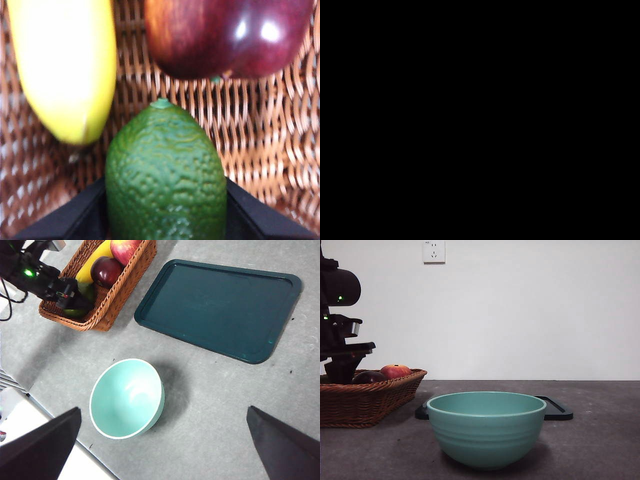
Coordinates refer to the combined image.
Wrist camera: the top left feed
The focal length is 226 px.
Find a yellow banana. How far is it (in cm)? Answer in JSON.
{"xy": [65, 65], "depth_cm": 8.9}
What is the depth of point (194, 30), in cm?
7.8
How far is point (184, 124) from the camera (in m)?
0.089
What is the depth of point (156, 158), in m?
0.079
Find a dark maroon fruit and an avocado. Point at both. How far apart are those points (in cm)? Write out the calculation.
Dark maroon fruit: pixel (229, 35), depth ≈ 7.6 cm
Avocado: pixel (164, 170), depth ≈ 7.6 cm
Difference across the image ≈ 5.0 cm
Depth difference = 7.6 - 7.6 = 0.0 cm
Distance = √(difference across the image² + depth difference²) = √(5.0² + 0.0²) = 5.0 cm
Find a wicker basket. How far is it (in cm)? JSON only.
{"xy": [265, 150], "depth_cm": 14.1}
